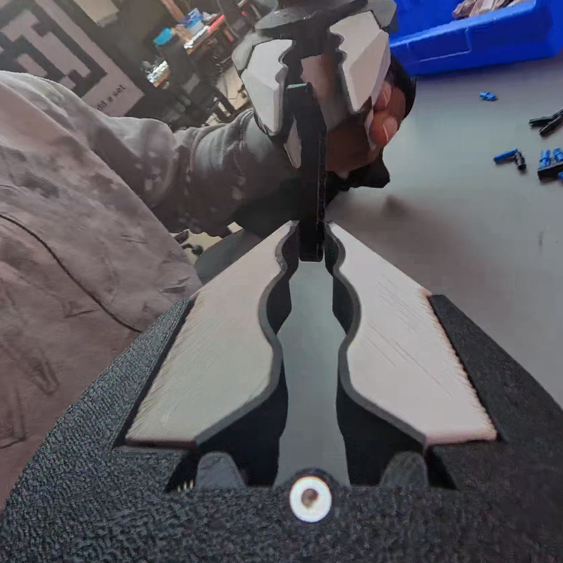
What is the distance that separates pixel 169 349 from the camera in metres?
0.08

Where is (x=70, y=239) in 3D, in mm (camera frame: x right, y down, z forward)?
(-156, -34, 292)

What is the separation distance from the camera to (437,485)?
0.06 m

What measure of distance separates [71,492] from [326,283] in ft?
0.78

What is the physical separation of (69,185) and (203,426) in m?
0.32

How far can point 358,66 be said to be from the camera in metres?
0.15

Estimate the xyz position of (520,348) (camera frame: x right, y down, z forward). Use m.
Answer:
(0.112, 0.031, 0.164)

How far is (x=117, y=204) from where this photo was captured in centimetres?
35.1

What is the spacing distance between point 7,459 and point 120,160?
28.8 centimetres

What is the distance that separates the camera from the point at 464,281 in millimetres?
205

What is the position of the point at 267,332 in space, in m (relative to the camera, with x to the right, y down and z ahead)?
(-0.003, 0.011, 0.086)

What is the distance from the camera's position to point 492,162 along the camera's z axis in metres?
0.25

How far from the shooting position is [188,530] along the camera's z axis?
0.05 meters

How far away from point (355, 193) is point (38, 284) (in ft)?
0.84

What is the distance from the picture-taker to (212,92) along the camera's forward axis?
3652 millimetres

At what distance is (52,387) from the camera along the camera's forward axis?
24.2cm
